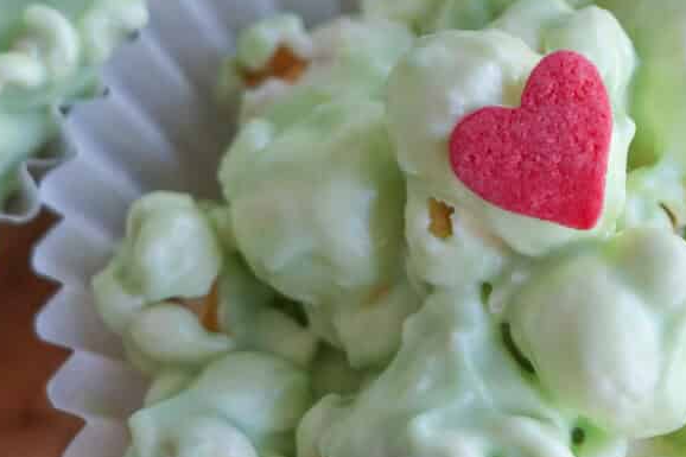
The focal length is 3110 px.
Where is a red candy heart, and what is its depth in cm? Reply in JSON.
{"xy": [540, 145], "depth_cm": 19.6}
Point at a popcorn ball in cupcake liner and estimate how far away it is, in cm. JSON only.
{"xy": [523, 316], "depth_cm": 20.0}
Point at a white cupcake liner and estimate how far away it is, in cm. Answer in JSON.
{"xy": [197, 137], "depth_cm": 24.2}
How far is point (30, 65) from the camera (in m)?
0.218
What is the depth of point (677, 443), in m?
0.205
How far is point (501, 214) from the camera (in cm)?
19.8
